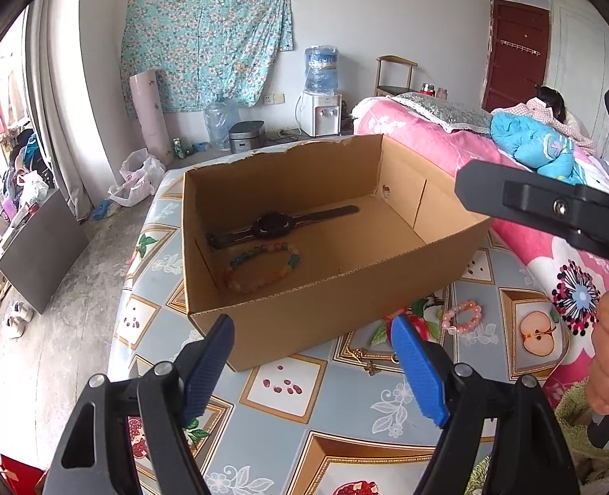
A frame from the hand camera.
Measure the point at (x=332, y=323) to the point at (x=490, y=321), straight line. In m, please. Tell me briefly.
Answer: Somewhere around 0.207 metres.
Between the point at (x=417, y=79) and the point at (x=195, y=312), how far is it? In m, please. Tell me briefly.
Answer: Straight line: 2.653 metres.
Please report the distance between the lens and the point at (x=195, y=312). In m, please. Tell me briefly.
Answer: Close to 0.150 metres.
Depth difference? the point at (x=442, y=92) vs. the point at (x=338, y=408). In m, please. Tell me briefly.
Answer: About 0.901 metres further away.
